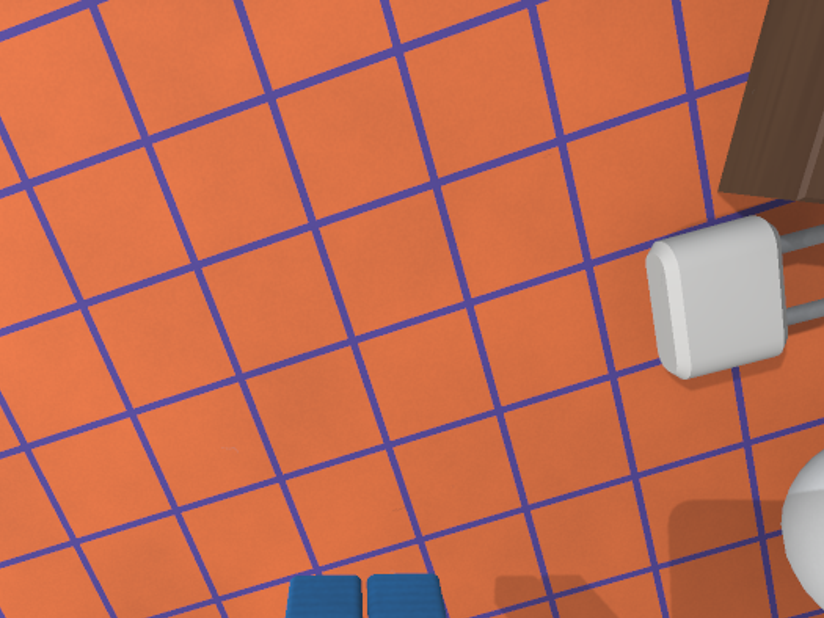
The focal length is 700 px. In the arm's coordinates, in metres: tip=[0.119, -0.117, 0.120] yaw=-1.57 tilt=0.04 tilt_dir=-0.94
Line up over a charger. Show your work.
Charger: pixel (725, 295)
Spot straight below the gripper: (347, 400)
Error right in the picture ≈ 0.092 m
Error up in the picture ≈ 0.028 m
Picture right, in the arm's axes = (cos(yaw), sin(yaw)) = (cos(-1.57), sin(-1.57)) = (0.001, -1.000)
Picture up, in the arm's axes = (-sin(yaw), cos(yaw)) = (1.000, 0.001)
Move = error right × picture right + error up × picture up = 0.092 × (0.001, -1.000) + 0.028 × (1.000, 0.001) = (0.028, -0.092) m
Target = tip + move = (0.119, -0.117) + (0.028, -0.092) = (0.147, -0.209) m
Length of the move = √(0.028² + (-0.092)²) = 0.096 m
Lined up before moving (within 0.02 m)? 0.096 ≥ 0.02, so no
